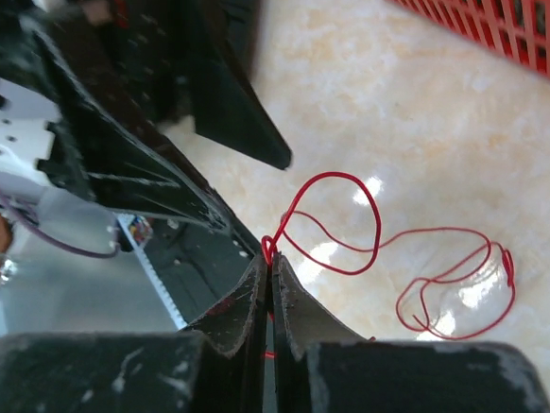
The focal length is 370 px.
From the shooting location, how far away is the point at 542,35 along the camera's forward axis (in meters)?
0.230

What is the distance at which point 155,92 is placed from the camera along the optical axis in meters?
0.218

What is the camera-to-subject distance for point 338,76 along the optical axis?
15.87 inches

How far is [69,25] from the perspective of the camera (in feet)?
0.482

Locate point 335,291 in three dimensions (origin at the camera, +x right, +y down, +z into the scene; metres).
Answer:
(0.056, 0.079, 0.343)

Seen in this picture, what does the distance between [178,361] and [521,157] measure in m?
0.323

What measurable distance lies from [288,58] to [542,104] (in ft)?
0.908

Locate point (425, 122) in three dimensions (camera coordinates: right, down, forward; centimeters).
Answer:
(13.7, -7.6, 33.3)

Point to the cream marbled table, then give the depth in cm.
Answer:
(403,124), 34.5 cm

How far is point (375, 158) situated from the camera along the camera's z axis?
35.3 cm

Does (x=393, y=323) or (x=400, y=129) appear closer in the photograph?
(x=393, y=323)

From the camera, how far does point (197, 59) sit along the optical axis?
22.3 centimetres

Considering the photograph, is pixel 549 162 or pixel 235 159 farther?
pixel 235 159

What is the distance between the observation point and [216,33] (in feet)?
0.708

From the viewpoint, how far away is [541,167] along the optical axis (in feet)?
0.892

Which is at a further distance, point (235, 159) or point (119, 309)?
point (119, 309)

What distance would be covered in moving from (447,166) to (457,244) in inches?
2.64

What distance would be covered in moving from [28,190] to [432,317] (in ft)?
2.482
